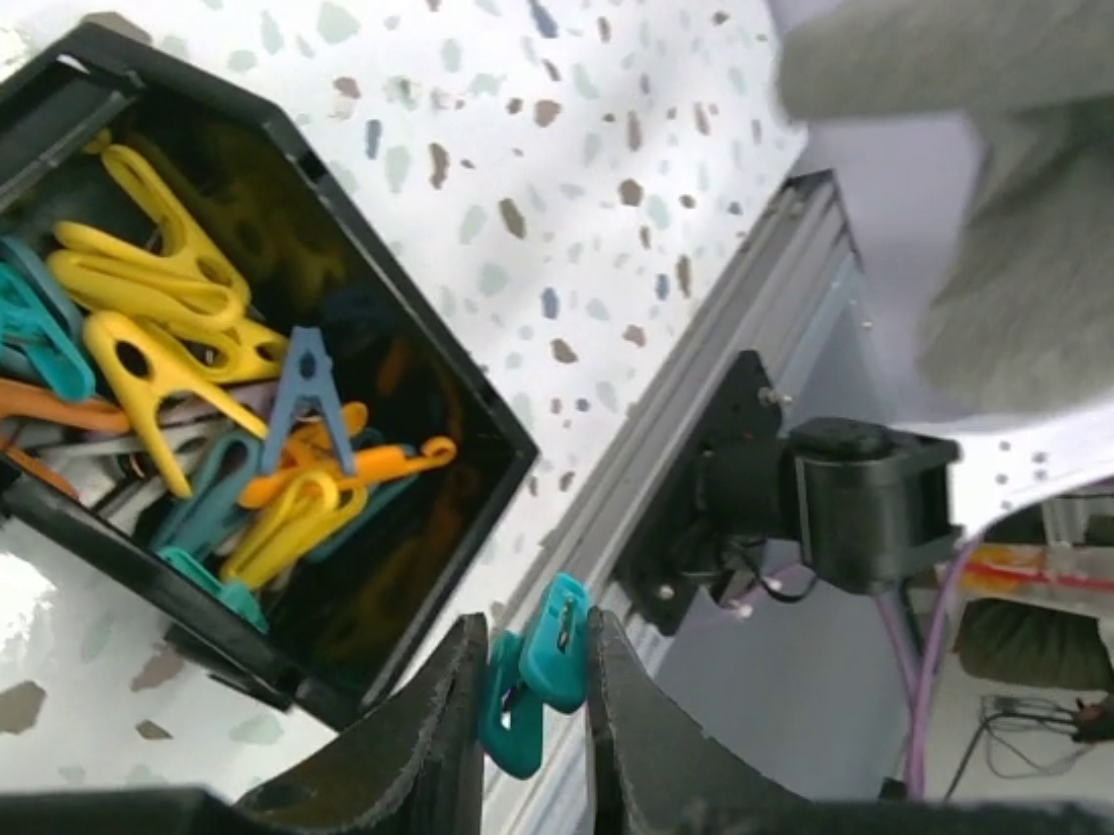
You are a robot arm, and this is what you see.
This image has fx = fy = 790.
(1) is the teal clip at pixel column 535, row 667 closer to the camera than the yellow clip at pixel column 310, row 509 or farther? one word please
Solution: closer
(2) On screen, relative to the yellow clip at pixel column 310, row 509, is the teal clip at pixel column 535, row 667 up or down?
Solution: down
(3) Toward which side of the frame must the yellow clip at pixel column 310, row 509 be moved to get to the teal clip at pixel column 535, row 667? Say left or right.
Solution: right
